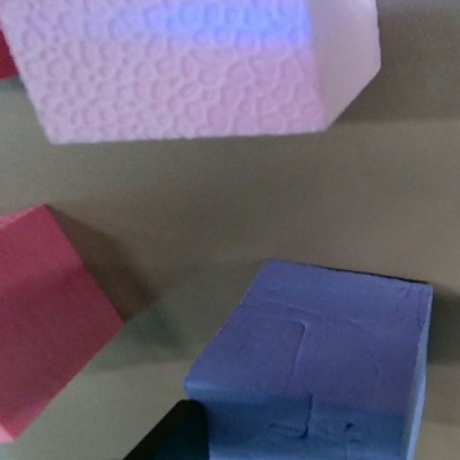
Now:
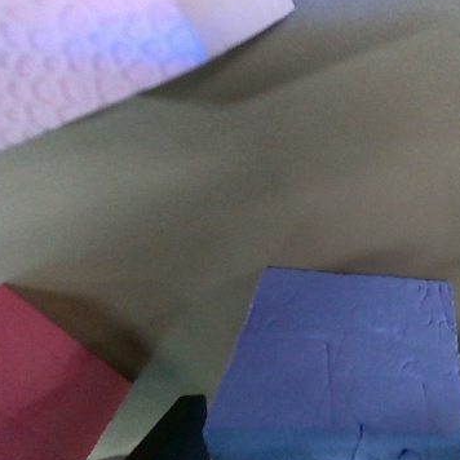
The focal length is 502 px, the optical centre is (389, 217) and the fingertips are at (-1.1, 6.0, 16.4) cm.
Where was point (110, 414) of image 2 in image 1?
[100, 344]
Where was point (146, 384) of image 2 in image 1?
[138, 326]
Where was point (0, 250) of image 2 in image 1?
[51, 178]
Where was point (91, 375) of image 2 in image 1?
[93, 304]
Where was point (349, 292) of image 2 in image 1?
[336, 286]
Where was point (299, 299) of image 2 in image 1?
[290, 287]
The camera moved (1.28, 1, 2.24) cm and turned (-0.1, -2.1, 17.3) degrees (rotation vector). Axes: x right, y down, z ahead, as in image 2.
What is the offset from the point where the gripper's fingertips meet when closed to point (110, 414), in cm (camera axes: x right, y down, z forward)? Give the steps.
In image 1: (100, 344)
Lens distortion: small
With the camera's turn undone = (100, 344) rotated by (0.1, 2.1, -17.3) degrees = (173, 417)
Disparity in x = 173 − 110 = 63 px
Pixels from centre = 173 − 389 = -216 px
Depth = (focal length × move right − pixels from centre × move ahead) ÷ disparity = (502 × 1.28 − (-216) × 2.24) ÷ 63 = (642.56 − (-483.84)) ÷ 63 = 1126.4 ÷ 63 = 17.9 cm
Right of the camera ≈ -10.1 cm
Down from the camera ≈ 7.1 cm
From the fingertips = (right, down, depth) − fingertips = (-10.1, 7.1, 17.9) − (-1.1, 6.0, 16.4) = (-9.0, 1.1, 1.5) cm
Between the fingers? no
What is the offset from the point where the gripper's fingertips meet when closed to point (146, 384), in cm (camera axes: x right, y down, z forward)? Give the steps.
In image 1: (138, 326)
Lens distortion: small
With the camera's turn undone = (138, 326) rotated by (0.1, 2.1, -17.3) degrees = (203, 389)
Disparity in x = 203 − 146 = 57 px
Pixels from centre = 203 − 389 = -186 px
Depth = (focal length × move right − pixels from centre × move ahead) ÷ disparity = (502 × 1.28 − (-186) × 2.24) ÷ 57 = (642.56 − (-416.64)) ÷ 57 = 1059.2 ÷ 57 = 18.6 cm
Right of the camera = (x − centre x) × depth ÷ focal length = (146 − 389) × 18.6 ÷ 502 = -9.0 cm
Down from the camera = (y − centre y) × depth ÷ focal length = (384 − 217) × 18.6 ÷ 502 = 6.2 cm
From the fingertips = (right, down, depth) − fingertips = (-9.0, 6.2, 18.6) − (-1.1, 6.0, 16.4) = (-7.9, 0.2, 2.2) cm
Between the fingers? no
